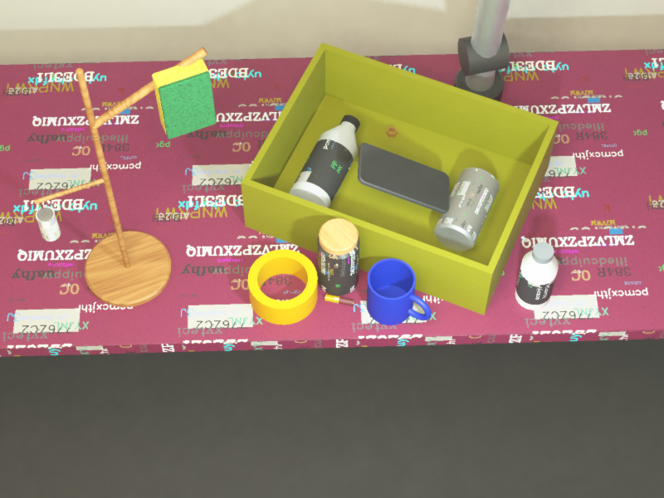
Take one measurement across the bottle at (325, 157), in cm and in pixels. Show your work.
True span ≈ 6.3 cm
Edges: (312, 150), (347, 169)
Apparent span = √((347 - 312)² + (169 - 150)²) = 40 px
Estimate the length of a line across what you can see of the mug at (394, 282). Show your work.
True span ≈ 9.6 cm
Edges: (391, 259), (401, 322)
Apparent span = √((401 - 391)² + (322 - 259)²) = 64 px
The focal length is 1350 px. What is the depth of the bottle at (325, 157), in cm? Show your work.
Depth = focal length × true span / apparent span = 1350 × 6.3 / 40 = 212.6 cm
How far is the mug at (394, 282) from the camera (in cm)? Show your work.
Depth = focal length × true span / apparent span = 1350 × 9.6 / 64 = 202.5 cm
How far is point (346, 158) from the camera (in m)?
2.13
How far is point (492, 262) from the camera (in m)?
1.95
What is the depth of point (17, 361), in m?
2.95
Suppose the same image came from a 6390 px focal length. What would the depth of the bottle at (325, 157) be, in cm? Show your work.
Depth = focal length × true span / apparent span = 6390 × 6.3 / 40 = 1006.4 cm
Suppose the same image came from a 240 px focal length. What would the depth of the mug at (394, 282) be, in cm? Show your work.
Depth = focal length × true span / apparent span = 240 × 9.6 / 64 = 36.0 cm
